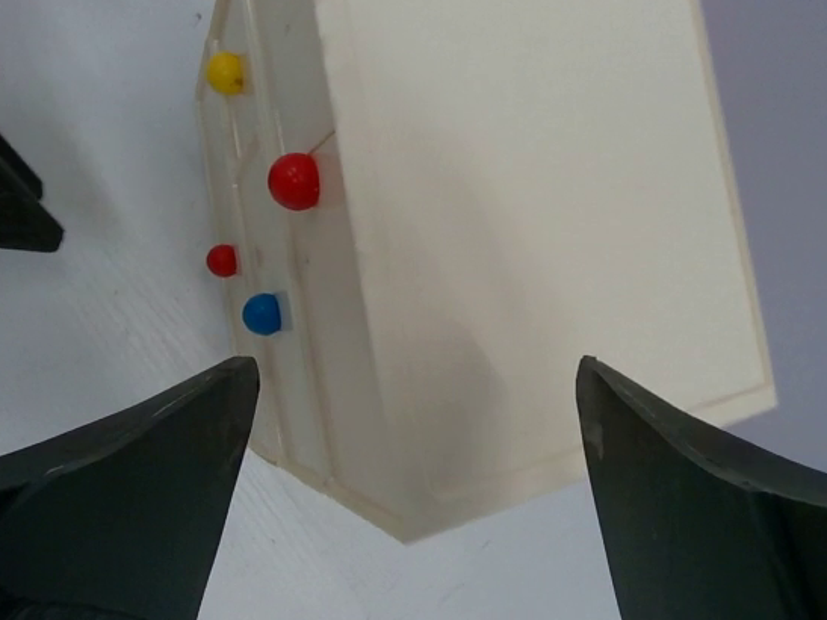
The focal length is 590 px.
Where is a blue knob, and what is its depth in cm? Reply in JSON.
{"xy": [260, 313], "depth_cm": 25.1}
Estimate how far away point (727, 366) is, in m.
0.24
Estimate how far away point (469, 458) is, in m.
0.18
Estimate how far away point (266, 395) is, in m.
0.29
